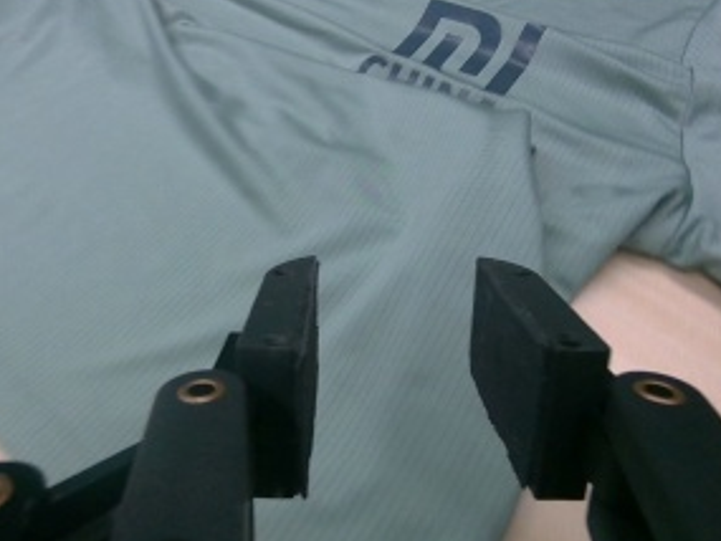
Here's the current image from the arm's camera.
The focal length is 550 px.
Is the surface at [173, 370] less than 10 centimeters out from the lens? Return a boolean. False
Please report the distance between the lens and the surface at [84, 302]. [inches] About 8.7 inches
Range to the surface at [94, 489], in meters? About 0.065 meters
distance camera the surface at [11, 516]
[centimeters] About 5.4 centimeters
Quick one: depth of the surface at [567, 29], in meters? About 0.288 meters
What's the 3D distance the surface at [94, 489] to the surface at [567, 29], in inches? About 12.0 inches
